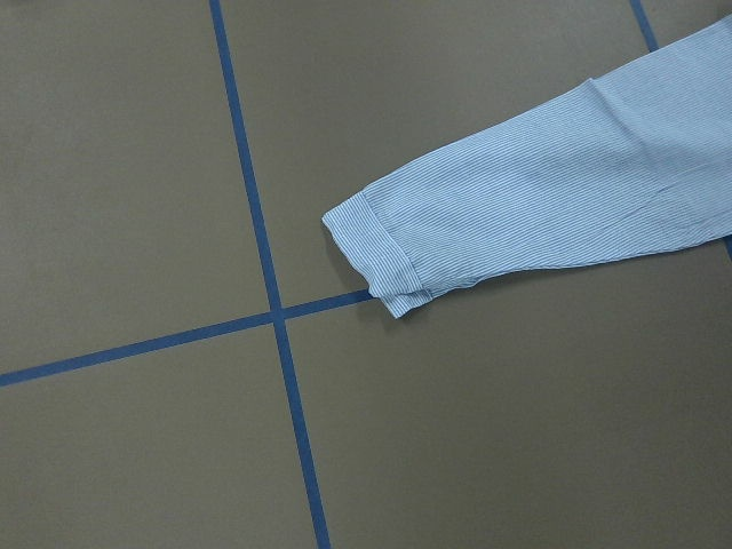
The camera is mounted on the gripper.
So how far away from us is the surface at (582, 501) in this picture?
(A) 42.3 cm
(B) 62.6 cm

A

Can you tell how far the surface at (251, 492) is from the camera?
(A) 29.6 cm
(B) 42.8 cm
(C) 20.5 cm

B

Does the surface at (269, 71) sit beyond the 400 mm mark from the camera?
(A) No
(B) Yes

B

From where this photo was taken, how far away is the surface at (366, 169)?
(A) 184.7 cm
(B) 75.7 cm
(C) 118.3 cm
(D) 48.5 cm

D

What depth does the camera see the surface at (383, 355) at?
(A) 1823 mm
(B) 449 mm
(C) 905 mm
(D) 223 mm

B

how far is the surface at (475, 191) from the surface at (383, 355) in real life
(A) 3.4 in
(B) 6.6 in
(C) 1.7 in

B

